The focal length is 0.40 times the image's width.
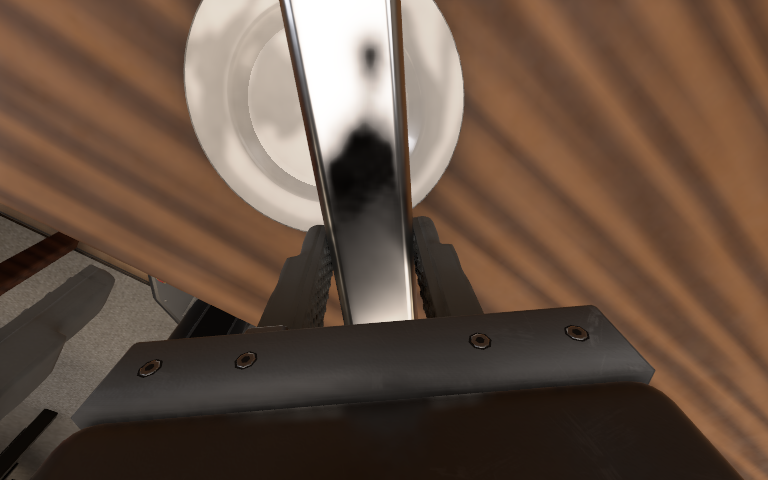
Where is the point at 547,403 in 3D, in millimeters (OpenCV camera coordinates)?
(28, 28, 55)

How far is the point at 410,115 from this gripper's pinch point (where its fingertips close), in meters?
0.15

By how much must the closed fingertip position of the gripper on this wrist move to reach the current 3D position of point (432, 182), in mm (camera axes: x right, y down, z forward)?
(50, -51, 129)

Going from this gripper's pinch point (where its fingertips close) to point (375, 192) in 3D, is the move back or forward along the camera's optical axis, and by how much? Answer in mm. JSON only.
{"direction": "back", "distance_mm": 30}

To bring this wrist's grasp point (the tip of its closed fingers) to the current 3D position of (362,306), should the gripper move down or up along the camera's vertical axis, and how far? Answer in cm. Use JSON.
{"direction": "down", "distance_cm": 3.4}

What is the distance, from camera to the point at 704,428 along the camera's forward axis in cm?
52.5

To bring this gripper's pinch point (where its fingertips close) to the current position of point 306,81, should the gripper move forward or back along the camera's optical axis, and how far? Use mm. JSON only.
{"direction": "back", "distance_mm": 51}

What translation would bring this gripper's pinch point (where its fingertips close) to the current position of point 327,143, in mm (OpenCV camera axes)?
(-15, -36, -41)

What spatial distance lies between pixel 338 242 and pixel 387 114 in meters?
0.06

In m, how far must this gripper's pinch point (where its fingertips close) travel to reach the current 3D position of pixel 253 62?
0.19

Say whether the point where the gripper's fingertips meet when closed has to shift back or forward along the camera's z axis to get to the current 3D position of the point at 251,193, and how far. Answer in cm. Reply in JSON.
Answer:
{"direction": "forward", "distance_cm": 12.8}

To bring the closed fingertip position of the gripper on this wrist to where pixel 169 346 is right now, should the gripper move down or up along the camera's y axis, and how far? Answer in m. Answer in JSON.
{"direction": "down", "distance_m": 0.026}

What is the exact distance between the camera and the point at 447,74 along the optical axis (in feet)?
0.83

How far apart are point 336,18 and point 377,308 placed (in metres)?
0.12

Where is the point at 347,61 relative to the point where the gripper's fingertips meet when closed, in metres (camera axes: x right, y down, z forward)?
(-0.006, -0.060, -0.053)

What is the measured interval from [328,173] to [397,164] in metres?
0.03

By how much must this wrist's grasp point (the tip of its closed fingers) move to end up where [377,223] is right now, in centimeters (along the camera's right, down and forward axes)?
(0.3, -0.6, -2.4)

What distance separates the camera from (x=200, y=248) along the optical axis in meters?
0.33

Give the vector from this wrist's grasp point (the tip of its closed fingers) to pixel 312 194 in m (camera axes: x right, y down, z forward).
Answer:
(-0.060, -0.041, 0.136)

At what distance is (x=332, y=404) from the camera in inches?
2.42
